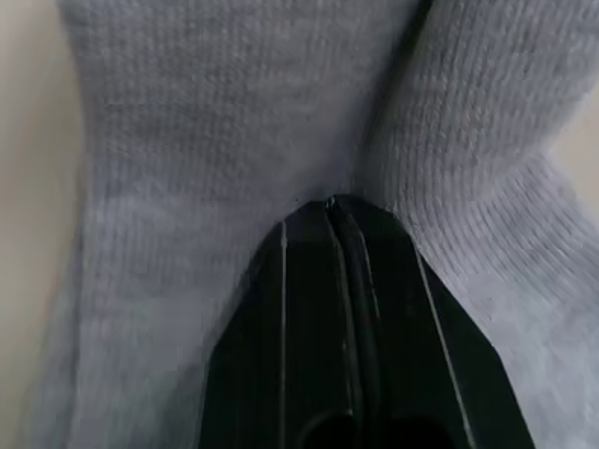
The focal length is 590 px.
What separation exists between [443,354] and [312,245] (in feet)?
0.06

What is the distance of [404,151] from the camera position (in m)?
0.08

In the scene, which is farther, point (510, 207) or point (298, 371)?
point (510, 207)

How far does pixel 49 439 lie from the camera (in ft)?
0.25

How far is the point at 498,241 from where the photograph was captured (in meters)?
0.10

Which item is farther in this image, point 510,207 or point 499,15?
point 510,207

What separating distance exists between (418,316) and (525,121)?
31mm

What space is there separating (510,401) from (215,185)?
42 mm

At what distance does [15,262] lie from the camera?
0.282ft

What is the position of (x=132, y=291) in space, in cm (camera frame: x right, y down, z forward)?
(-2.1, 0.8, 7.7)

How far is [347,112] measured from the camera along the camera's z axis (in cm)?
7.7

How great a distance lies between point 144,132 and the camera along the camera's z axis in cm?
7.0

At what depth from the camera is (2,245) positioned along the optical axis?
88 millimetres

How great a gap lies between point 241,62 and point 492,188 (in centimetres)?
4.9

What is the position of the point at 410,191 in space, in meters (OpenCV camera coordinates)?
(0.016, -0.005, 0.086)

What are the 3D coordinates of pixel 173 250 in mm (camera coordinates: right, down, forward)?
(-16, 3, 77)

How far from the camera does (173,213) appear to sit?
0.251 feet

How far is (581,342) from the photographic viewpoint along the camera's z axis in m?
0.10

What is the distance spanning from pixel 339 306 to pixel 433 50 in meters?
0.03

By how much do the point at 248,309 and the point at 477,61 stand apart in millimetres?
38
